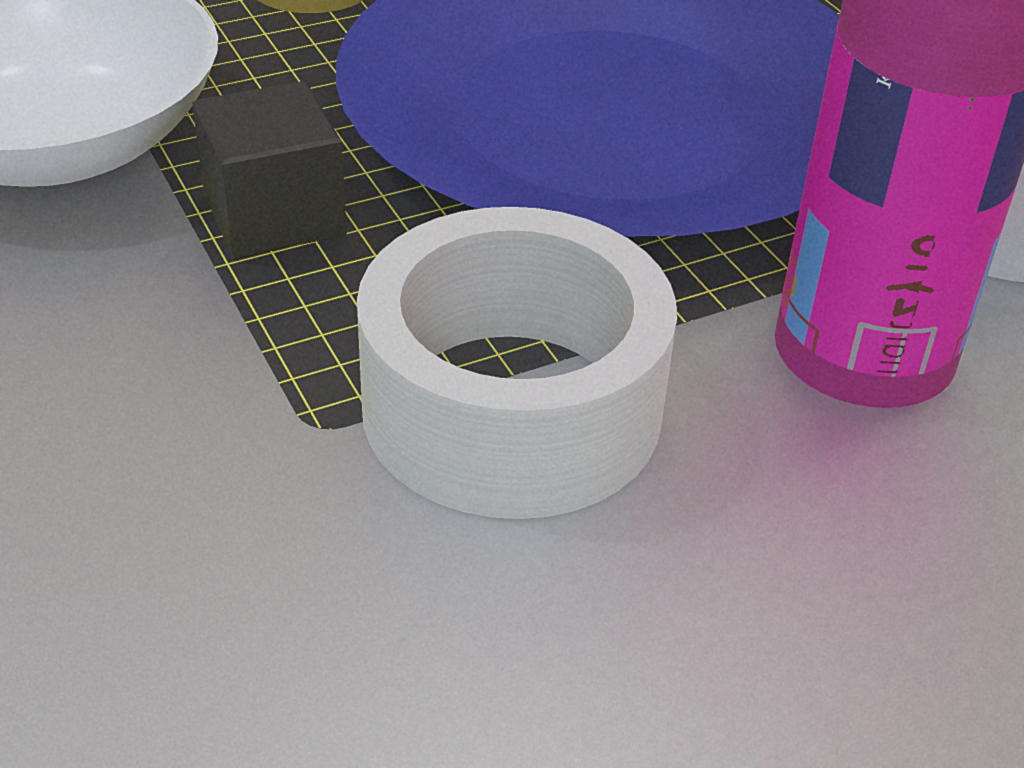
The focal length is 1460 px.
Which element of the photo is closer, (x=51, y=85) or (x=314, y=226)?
(x=314, y=226)

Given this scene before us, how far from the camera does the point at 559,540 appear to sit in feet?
1.52

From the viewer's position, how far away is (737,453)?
0.49 meters

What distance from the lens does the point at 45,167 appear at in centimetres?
55.3

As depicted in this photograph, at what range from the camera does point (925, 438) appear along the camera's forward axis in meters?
0.50

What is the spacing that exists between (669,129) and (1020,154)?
204mm

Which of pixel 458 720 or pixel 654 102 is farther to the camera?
pixel 654 102

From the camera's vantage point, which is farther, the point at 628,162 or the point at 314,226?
the point at 628,162

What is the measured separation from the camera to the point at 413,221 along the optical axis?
58.5 centimetres

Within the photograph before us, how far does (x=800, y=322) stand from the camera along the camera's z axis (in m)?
0.51

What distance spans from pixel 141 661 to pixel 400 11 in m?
0.36

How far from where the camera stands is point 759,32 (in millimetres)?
684

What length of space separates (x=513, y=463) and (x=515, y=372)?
7.5 centimetres

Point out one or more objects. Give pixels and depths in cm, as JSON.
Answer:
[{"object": "block", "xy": [271, 168], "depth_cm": 54.1}]

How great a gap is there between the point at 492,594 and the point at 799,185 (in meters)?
0.23

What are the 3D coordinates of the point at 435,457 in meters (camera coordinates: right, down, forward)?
(-0.024, 0.023, 0.459)

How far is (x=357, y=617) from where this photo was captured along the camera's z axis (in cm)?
43.8

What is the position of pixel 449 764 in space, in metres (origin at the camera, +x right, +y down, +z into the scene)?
(-0.017, 0.104, 0.402)
